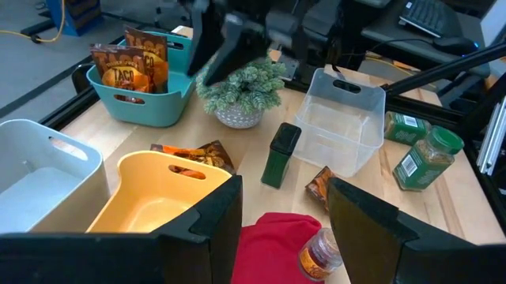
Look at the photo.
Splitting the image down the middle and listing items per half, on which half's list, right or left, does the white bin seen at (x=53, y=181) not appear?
right

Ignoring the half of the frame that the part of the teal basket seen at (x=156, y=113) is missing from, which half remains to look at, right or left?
left

